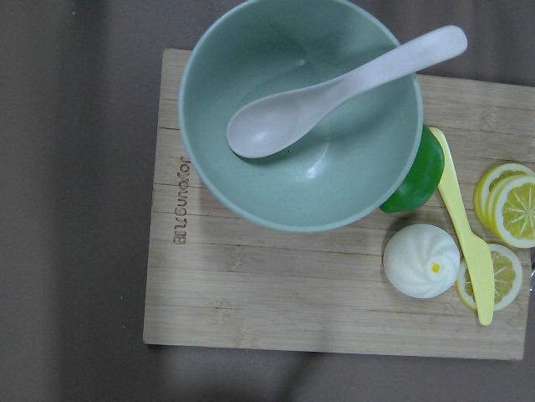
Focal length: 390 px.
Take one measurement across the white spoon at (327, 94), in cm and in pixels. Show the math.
Physical size ≈ 14.7 cm
Opposite edges: (229, 144), (460, 29)
Size in the image = √((460 - 229)² + (144 - 29)²) = 258 px
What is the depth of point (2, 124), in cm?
31.5
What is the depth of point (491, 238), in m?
0.333
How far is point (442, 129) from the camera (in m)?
0.327
